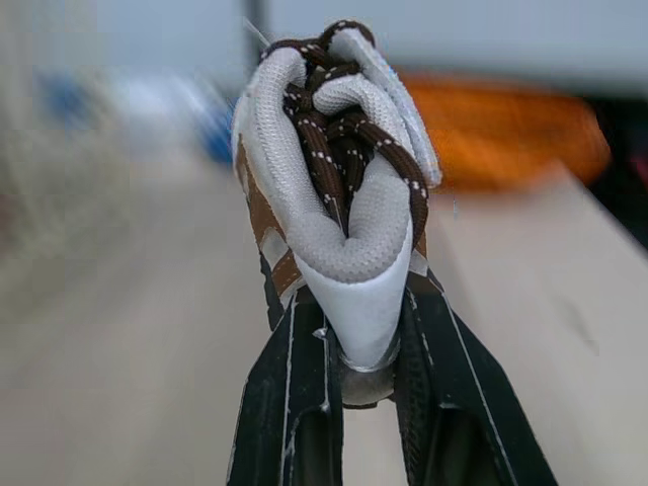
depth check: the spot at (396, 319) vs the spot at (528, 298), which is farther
spot at (528, 298)
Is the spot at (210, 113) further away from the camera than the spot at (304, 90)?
yes
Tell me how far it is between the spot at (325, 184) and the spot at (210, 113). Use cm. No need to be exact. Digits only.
44
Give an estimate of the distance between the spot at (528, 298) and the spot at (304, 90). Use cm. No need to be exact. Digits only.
24
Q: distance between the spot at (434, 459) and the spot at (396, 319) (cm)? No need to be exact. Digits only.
2
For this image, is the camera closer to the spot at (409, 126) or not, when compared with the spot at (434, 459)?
no
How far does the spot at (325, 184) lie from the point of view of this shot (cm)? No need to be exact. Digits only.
8
